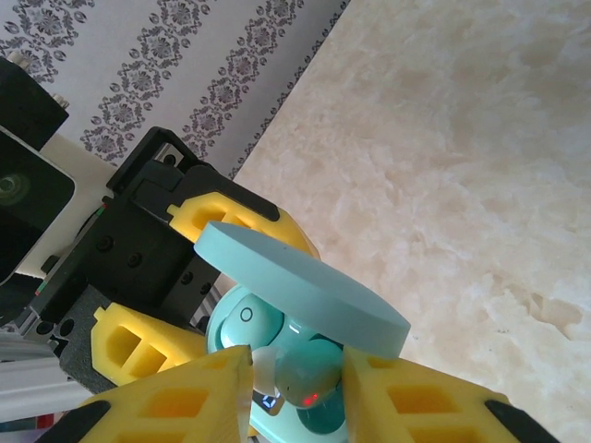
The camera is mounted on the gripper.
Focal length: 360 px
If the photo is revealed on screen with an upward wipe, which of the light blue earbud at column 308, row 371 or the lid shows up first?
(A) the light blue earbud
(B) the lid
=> A
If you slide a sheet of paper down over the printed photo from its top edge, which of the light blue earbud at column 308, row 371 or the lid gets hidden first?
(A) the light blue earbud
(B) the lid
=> B
